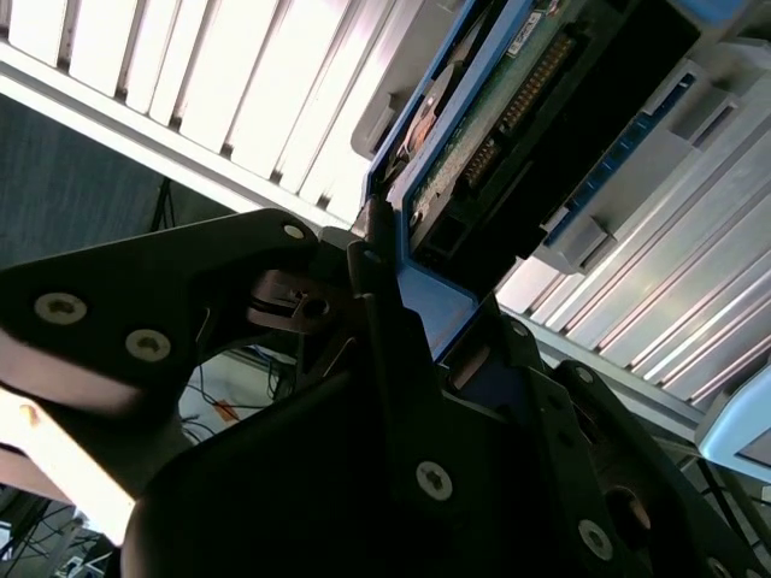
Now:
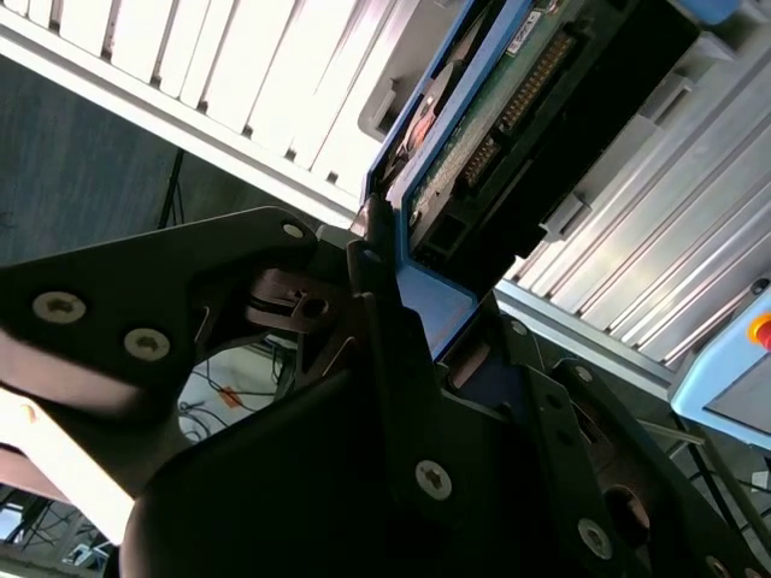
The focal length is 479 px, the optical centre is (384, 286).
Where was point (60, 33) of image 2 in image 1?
[9, 39]
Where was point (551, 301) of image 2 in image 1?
[567, 336]
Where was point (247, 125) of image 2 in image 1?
[226, 144]
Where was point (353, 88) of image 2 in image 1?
[345, 103]
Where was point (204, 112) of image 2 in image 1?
[176, 130]
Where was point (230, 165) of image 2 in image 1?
[208, 189]
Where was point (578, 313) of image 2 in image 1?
[597, 349]
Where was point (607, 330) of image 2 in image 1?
[629, 367]
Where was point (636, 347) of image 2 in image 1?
[660, 385]
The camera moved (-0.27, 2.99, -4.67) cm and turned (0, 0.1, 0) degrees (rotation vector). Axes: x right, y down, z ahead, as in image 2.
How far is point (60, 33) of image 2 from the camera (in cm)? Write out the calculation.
Match in image 1: (9, 39)
Lens distortion: small
Without the rotation = (9, 39) rotated by (0, -0.1, 0) degrees = (8, 39)
Parallax in x = 8 − 60 = -52 px
Pixels from centre = 8 − 384 = -376 px
Depth = (focal length × move right − pixels from centre × move ahead) ÷ parallax = (479 × (-0.27) − (-376) × (-4.67)) ÷ (-52) = (-129.33 − 1755.92) ÷ (-52) = -1885.25 ÷ (-52) = 36.3 cm
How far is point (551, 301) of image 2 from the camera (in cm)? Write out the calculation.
Match in image 1: (567, 336)
Lens distortion: small
Without the rotation = (567, 336) rotated by (0, -0.1, 0) degrees = (566, 336)
Parallax in y = 336 − 301 = 35 px
Pixels from centre = 336 − 286 = 50 px
Depth = (focal length × move down − pixels from centre × move ahead) ÷ parallax = (479 × 2.99 − 50 × (-4.67)) ÷ 35 = (1432.21 − (-233.5)) ÷ 35 = 1665.71 ÷ 35 = 47.6 cm
